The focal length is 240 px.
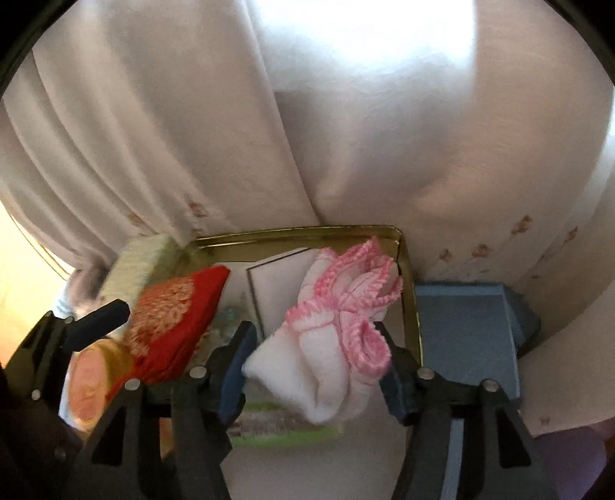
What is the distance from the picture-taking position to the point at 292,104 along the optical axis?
3.62 inches

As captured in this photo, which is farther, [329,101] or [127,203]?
[127,203]

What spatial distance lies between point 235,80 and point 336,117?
2.00 inches

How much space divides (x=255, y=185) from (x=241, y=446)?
0.604 feet

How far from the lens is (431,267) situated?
0.174 metres

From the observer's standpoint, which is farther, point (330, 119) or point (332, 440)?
point (332, 440)

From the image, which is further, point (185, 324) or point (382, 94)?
point (185, 324)

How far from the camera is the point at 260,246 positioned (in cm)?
20.6

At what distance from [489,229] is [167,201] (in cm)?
23.9

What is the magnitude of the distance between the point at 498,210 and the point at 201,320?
188mm

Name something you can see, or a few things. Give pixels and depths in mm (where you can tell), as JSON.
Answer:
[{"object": "pale curtain", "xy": [307, 134], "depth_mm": 106}, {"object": "round gold lid", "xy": [92, 380]}, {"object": "blue box", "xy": [465, 327], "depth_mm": 159}]

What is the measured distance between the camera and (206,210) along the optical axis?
0.171 metres

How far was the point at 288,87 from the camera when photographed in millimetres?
84

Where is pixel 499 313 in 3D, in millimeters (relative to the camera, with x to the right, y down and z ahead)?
(168, 43, 157)

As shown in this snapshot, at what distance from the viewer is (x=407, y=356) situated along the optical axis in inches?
3.34

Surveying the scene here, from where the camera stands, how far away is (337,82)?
79 mm

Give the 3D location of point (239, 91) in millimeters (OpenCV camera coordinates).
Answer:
(-32, -79, 83)

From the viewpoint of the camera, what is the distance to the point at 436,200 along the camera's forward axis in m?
0.124
